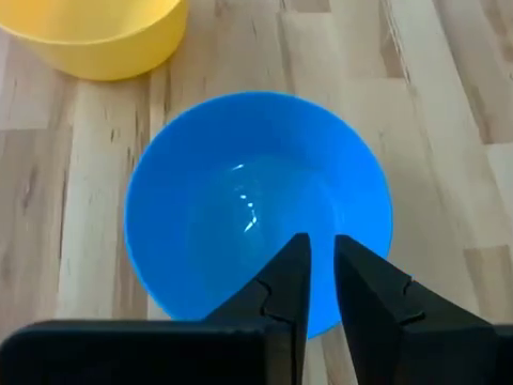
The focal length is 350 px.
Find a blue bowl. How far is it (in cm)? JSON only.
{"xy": [259, 171], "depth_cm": 21.1}
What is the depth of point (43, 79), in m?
0.22
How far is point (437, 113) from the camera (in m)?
0.25
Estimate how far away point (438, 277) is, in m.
0.20
